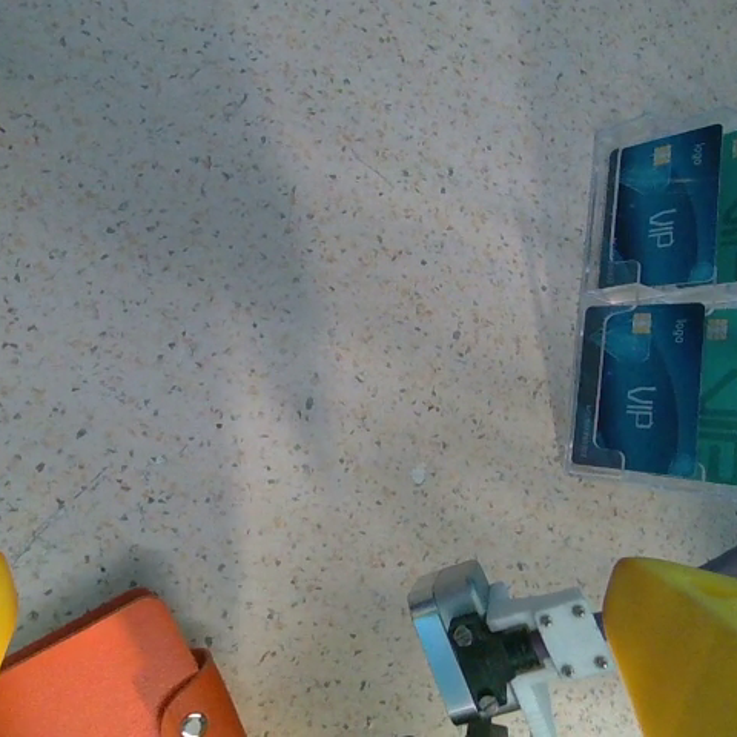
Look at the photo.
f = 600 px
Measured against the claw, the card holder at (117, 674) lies left.
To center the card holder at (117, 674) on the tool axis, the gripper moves 6.7 cm to the left and 11.8 cm down.
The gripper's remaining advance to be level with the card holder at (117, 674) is 6.8 cm.
